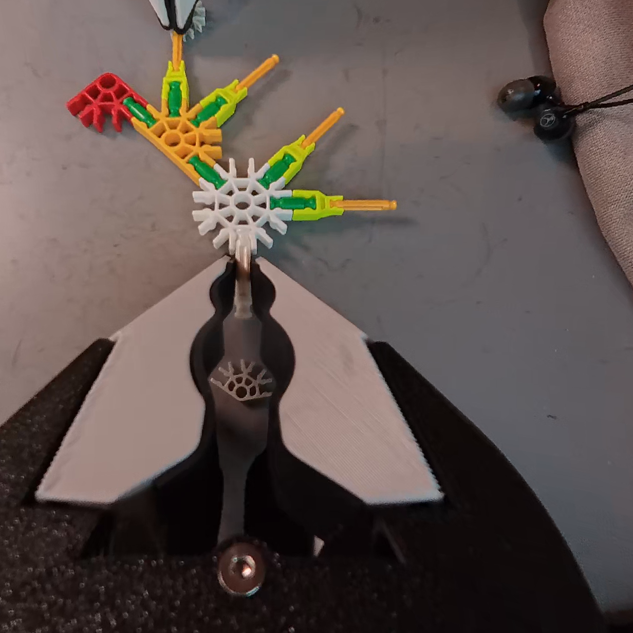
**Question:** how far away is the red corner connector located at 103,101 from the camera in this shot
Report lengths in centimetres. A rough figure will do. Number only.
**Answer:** 15

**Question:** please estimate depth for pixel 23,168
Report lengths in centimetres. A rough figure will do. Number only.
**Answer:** 14

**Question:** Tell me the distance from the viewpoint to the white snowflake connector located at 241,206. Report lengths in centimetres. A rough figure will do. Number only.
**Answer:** 16

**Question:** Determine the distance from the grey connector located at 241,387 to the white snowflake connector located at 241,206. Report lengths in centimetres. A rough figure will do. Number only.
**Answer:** 7

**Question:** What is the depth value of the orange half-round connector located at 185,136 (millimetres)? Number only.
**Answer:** 153

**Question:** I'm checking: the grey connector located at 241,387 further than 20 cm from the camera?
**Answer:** nope

